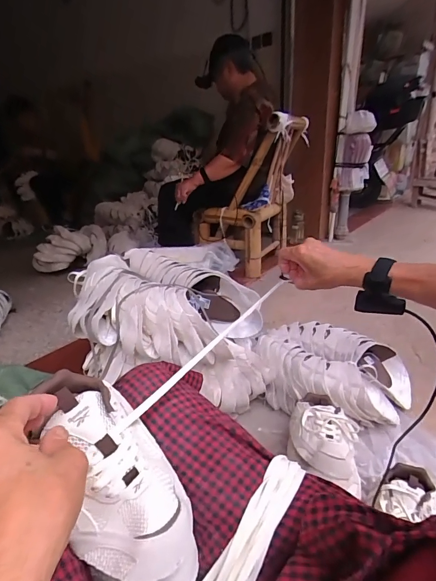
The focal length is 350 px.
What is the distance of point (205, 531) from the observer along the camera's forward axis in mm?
357

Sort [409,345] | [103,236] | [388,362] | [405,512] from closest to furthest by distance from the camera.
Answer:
[405,512], [388,362], [409,345], [103,236]

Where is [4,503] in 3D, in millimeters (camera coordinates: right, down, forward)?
(-115, 114, 187)

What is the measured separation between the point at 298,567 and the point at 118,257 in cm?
75.6

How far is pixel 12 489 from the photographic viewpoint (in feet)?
0.63

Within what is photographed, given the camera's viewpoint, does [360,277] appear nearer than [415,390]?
Yes

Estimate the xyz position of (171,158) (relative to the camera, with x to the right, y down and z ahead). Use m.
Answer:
(-0.314, -0.894, 2.353)

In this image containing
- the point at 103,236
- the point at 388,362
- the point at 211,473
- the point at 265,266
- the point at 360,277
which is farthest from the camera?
the point at 103,236

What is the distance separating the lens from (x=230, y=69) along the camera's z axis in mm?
1442

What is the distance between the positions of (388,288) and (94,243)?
169.0 centimetres

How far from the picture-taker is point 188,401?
1.412ft

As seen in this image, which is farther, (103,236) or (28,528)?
(103,236)

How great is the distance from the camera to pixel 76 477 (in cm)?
21.5

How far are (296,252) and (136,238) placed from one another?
1.64 meters

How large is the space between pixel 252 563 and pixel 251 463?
88 millimetres

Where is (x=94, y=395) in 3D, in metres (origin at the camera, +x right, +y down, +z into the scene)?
(-0.126, 0.107, 0.356)

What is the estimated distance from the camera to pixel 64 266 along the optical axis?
70.29 inches

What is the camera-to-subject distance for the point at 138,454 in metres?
0.34

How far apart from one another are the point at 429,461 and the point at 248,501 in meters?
0.68

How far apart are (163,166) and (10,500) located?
7.273 ft

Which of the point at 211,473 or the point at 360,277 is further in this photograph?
the point at 360,277

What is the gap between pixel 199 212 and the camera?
165.9 centimetres

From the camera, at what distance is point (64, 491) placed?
7.98 inches
